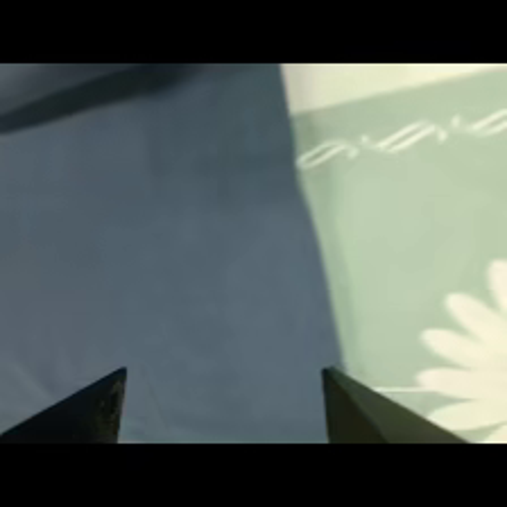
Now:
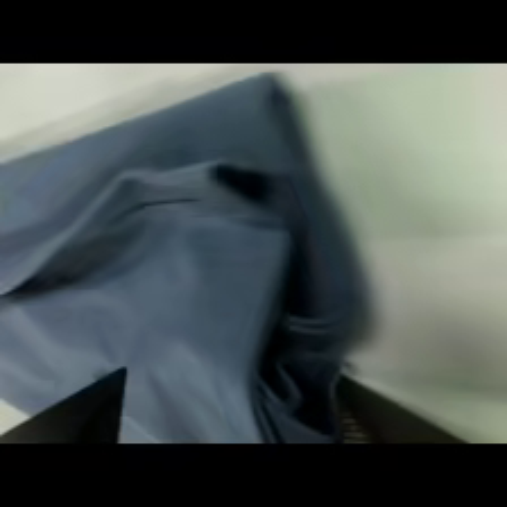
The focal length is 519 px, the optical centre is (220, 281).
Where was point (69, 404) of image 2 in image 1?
on the gripper
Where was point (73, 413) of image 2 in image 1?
on the gripper
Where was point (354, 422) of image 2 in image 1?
on the gripper
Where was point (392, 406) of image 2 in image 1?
on the gripper
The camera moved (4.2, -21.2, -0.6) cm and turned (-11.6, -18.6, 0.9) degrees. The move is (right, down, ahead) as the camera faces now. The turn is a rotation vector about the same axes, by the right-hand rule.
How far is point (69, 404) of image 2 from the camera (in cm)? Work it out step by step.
In image 1: it moves with the camera, so can't triangulate
Estimated depth ≈ 15.7 cm
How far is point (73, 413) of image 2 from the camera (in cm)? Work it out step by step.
In image 1: it moves with the camera, so can't triangulate
Estimated depth ≈ 15.0 cm
